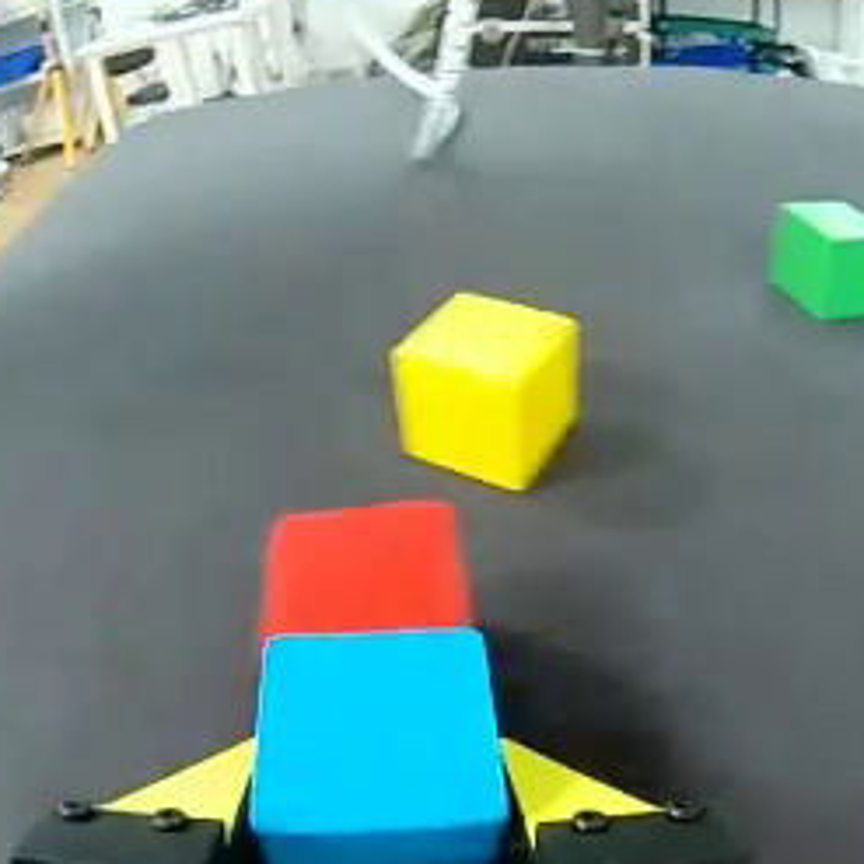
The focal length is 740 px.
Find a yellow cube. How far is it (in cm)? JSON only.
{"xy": [487, 386], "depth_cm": 15.0}
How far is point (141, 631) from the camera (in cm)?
14.5
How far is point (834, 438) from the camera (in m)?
0.169
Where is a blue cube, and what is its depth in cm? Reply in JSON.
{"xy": [376, 764], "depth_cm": 8.2}
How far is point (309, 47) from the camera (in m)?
3.486
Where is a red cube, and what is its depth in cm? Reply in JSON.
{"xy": [369, 564], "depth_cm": 10.9}
